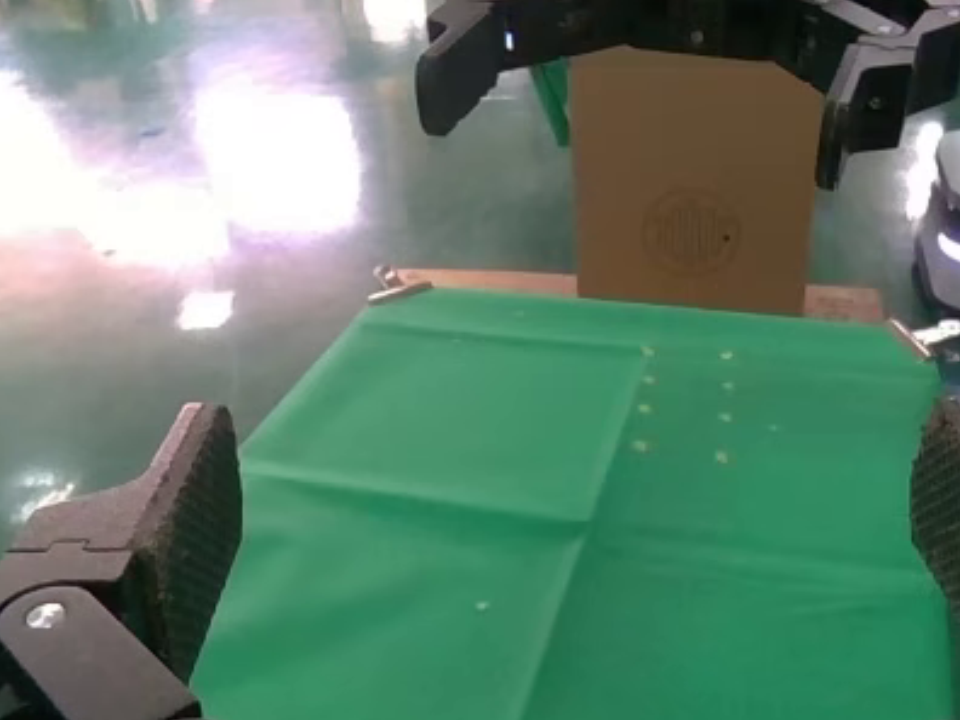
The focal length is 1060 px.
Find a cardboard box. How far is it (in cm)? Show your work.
Position in the image: (694, 124)
Endpoints: (574, 170), (816, 190)
Size in the image = √((816 - 574)² + (190 - 170)²) = 243 px
Real size ≈ 37.2 cm
Distance from the camera = focal length · real size / size in the image = 1060 · 37.2 / 243 = 162.3 cm
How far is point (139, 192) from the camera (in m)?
3.023
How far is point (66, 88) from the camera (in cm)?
372.0
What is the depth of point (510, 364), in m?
0.997
